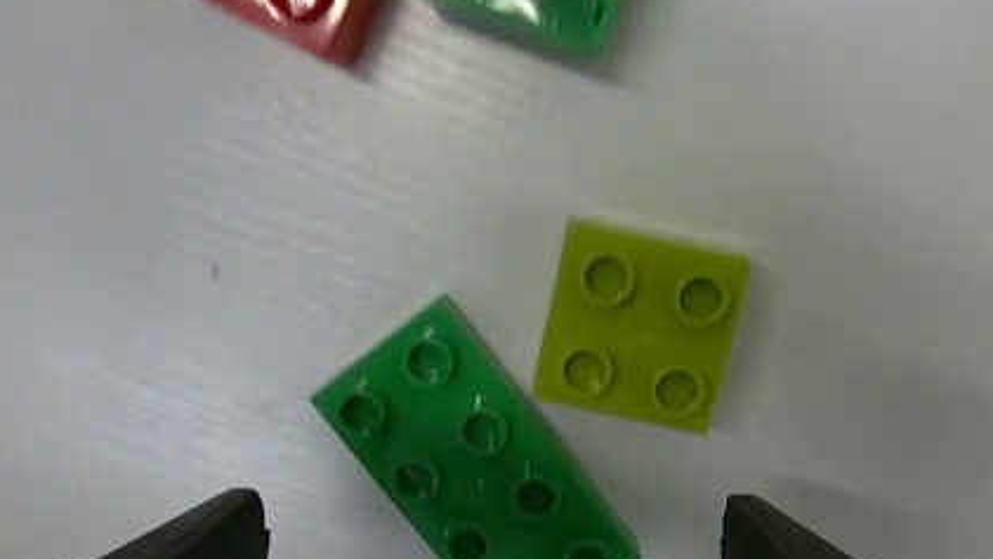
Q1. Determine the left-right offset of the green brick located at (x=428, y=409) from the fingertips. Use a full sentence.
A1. The left/right gap between the gripper fingers and the green brick located at (x=428, y=409) measures 0.5 inches left.

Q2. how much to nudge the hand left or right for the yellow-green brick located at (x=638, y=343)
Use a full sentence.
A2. The left/right gap between the gripper fingers and the yellow-green brick located at (x=638, y=343) measures 1.0 inches right.

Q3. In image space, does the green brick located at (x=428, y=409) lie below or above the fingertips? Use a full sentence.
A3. In the photo, the green brick located at (x=428, y=409) is above the fingertips.

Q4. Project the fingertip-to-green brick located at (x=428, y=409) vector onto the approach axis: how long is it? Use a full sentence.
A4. The forward distance from the fingertips along the gripper's pointing direction to the green brick located at (x=428, y=409) is 1.1 inches.

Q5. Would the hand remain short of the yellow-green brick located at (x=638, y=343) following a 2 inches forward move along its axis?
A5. No

